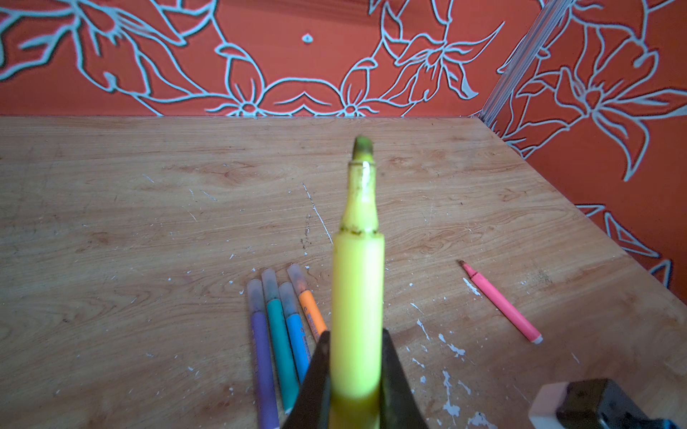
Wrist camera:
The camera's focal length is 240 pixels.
Next, the distance between the surface at x=139, y=413 and the surface at x=399, y=408. Use millimetres. Digits only.
255
The surface at x=399, y=408 vs the surface at x=438, y=410, which is nearer the lens?
surface at x=399, y=408
Seen from the camera, which is farther off, the surface at x=534, y=60 or the surface at x=283, y=138?
surface at x=534, y=60
